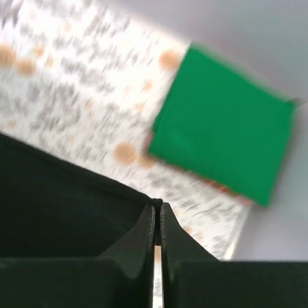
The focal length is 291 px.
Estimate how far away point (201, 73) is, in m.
0.52
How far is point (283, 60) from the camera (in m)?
0.52
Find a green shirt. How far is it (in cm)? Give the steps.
Position in the image: (223, 136)
Edge pixels: (166, 96), (287, 150)
Apparent span = √((287 − 166)² + (150 − 96)²) = 133 px
True span ≈ 25.0 cm
Depth = focal length × true span ÷ apparent span = 291 × 25.0 ÷ 133 = 54.7 cm
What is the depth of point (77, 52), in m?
0.52
